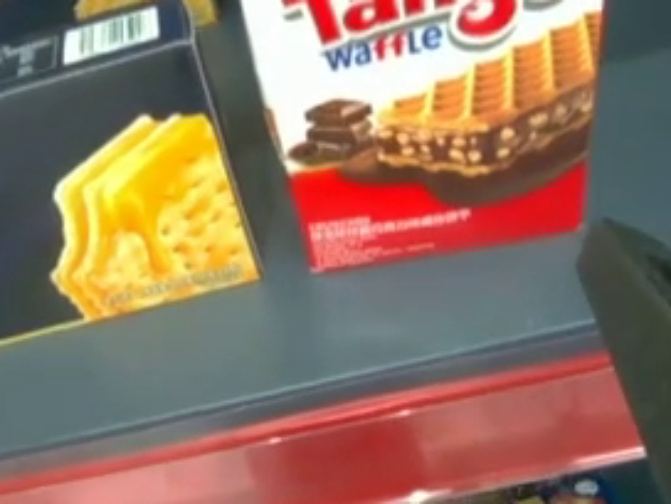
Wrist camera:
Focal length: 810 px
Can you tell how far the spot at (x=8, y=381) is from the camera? roughly 29.4 cm
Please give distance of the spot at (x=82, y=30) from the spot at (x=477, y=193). roughly 14.1 cm
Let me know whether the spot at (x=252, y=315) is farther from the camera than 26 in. no
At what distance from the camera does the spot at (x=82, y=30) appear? roughly 25.3 cm
